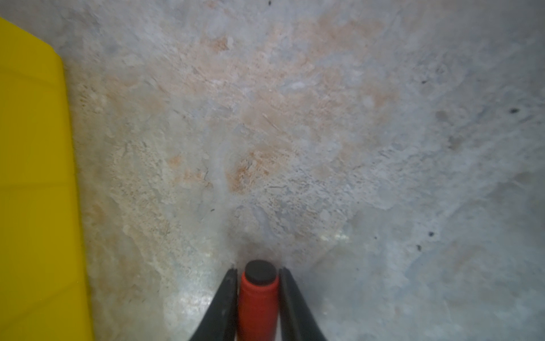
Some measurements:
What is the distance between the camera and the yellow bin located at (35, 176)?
8 cm
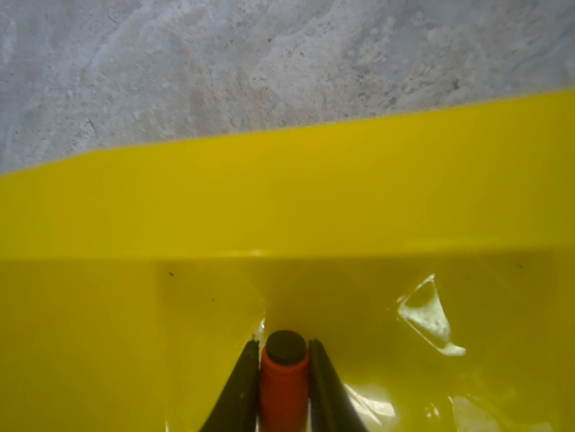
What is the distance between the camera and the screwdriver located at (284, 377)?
7 cm
